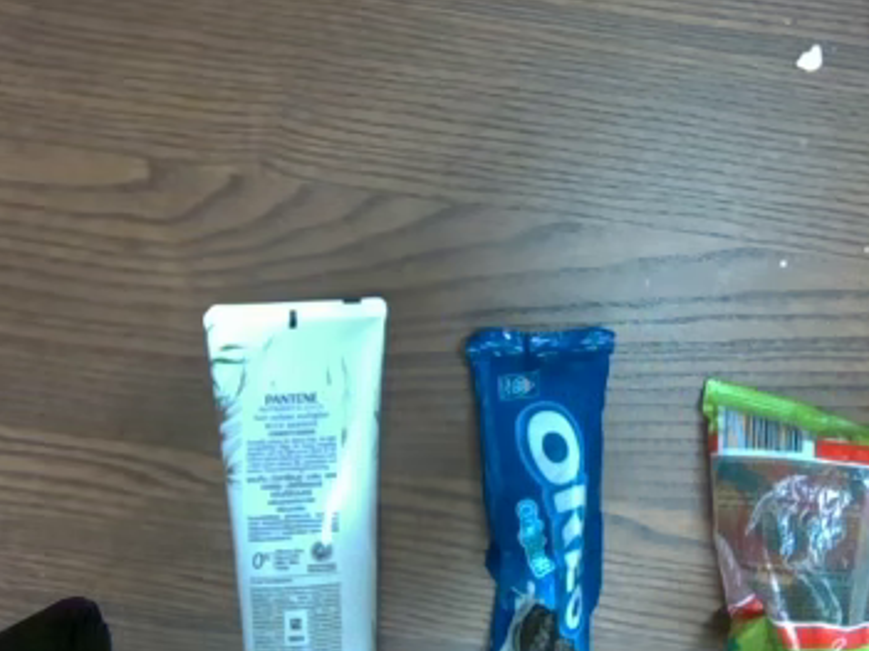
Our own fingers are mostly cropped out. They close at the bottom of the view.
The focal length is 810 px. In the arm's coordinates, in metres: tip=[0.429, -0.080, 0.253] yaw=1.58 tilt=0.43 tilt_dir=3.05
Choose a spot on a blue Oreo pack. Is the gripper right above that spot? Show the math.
Blue Oreo pack: at (538, 372)
Where the gripper would land: (495, 429)
Gap right in the picture ≈ 0.017 m
Gap up in the picture ≈ 0.023 m
Picture right, in the arm's axes = (cos(yaw), sin(yaw)) = (cos(1.58), sin(1.58)) = (-0.009, 1.000)
Picture up, in the arm's axes = (-sin(yaw), cos(yaw)) = (-1.000, -0.009)
Move = gap right × picture right + gap up × picture up = 0.017 × (-0.009, 1.000) + 0.023 × (-1.000, -0.009) = (-0.023, 0.017) m
New position = tip + move = (0.429, -0.080) + (-0.023, 0.017) = (0.406, -0.063) m
Distance to move = √((-0.023)² + 0.017²) = 0.029 m
Lined up (within 0.02 m)? 0.029 ≥ 0.02, so no
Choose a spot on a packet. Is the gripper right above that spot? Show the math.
Packet: at (852, 508)
Where the gripper would land: (495, 429)
Gap right in the picture ≈ 0.151 m
Gap up in the picture ≈ -0.033 m
Picture right, in the arm's axes = (cos(yaw), sin(yaw)) = (cos(1.58), sin(1.58)) = (-0.009, 1.000)
Picture up, in the arm's axes = (-sin(yaw), cos(yaw)) = (-1.000, -0.009)
Move = gap right × picture right + gap up × picture up = 0.151 × (-0.009, 1.000) + (-0.033) × (-1.000, -0.009) = (0.032, 0.151) m
New position = tip + move = (0.429, -0.080) + (0.032, 0.151) = (0.461, 0.071) m
Distance to move = √(0.032² + 0.151²) = 0.154 m
Lined up (within 0.02 m)? 0.154 ≥ 0.02, so no
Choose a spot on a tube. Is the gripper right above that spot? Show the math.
Tube: at (298, 350)
Where the gripper would land: (495, 429)
Gap right in the picture ≈ -0.083 m
Gap up in the picture ≈ 0.031 m
Picture right, in the arm's axes = (cos(yaw), sin(yaw)) = (cos(1.58), sin(1.58)) = (-0.009, 1.000)
Picture up, in the arm's axes = (-sin(yaw), cos(yaw)) = (-1.000, -0.009)
Move = gap right × picture right + gap up × picture up = -0.083 × (-0.009, 1.000) + 0.031 × (-1.000, -0.009) = (-0.030, -0.083) m
New position = tip + move = (0.429, -0.080) + (-0.030, -0.083) = (0.399, -0.163) m
Distance to move = √((-0.030)² + (-0.083)²) = 0.088 m
Lined up (within 0.02 m)? 0.088 ≥ 0.02, so no
